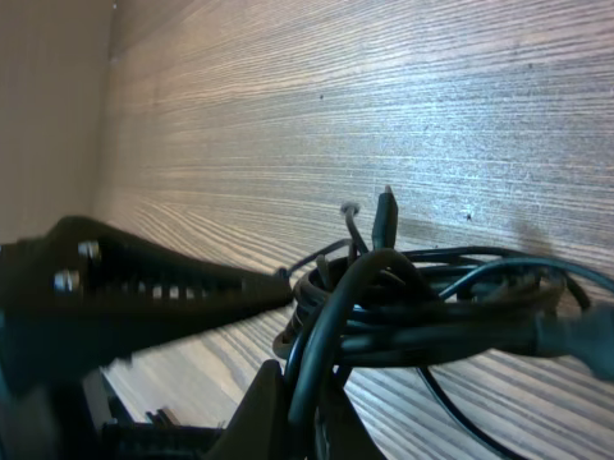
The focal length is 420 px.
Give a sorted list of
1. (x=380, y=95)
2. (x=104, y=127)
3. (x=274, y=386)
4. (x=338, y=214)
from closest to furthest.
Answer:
1. (x=274, y=386)
2. (x=380, y=95)
3. (x=338, y=214)
4. (x=104, y=127)

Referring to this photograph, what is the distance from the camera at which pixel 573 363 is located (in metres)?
0.175

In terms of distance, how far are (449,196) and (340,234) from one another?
81 millimetres

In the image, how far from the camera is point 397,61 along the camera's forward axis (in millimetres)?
252

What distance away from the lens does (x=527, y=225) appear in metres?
0.192

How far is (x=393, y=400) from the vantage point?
0.240 metres

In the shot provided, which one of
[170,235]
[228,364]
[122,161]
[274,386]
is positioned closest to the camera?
[274,386]

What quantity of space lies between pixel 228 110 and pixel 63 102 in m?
0.449

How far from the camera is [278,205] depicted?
331mm

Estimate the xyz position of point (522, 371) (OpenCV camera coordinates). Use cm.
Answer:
(9.8, 6.4, 19.0)

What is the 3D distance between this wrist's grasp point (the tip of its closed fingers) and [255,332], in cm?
25.9

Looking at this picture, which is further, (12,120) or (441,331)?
(12,120)

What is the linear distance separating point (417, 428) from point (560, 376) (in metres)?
0.083

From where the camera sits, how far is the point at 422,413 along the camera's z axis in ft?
0.741

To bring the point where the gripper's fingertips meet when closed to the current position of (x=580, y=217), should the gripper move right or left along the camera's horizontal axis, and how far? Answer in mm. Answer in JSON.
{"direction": "right", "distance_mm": 117}

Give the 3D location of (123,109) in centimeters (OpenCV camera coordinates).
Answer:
(-28.8, -19.0, 64.3)

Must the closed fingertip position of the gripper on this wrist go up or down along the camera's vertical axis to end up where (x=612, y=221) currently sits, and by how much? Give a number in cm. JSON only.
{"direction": "up", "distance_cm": 3.8}

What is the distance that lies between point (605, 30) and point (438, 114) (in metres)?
0.079

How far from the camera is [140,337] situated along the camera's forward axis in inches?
3.96

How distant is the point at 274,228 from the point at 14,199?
1.841 feet

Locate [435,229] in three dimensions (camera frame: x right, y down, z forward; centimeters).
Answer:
(7.0, 0.0, 22.6)

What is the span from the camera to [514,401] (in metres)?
0.191

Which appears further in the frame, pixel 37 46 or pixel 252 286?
pixel 37 46

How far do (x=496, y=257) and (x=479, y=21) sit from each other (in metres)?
0.122

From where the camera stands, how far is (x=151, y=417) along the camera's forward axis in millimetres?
459

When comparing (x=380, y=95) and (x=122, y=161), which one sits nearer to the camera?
(x=380, y=95)

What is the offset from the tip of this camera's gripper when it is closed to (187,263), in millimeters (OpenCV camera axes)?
(-36, -24, 35)
